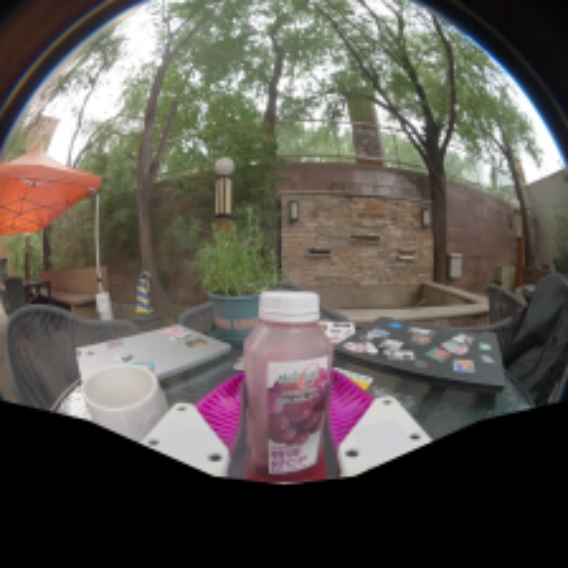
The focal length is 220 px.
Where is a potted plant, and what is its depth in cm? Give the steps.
Pixel: (237, 262)
Edge pixels: (206, 288), (278, 264)
Size in pixels = √((278 − 206)² + (288 − 264)²) = 76 px
Real size ≈ 17.8 cm
Distance from the camera = focal length × real size ÷ size in pixels = 220 × 17.8 ÷ 76 = 51.5 cm
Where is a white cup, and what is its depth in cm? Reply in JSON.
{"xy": [135, 406], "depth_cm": 12.0}
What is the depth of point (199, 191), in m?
2.57
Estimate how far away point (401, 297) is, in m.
2.96
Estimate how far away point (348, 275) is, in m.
2.88
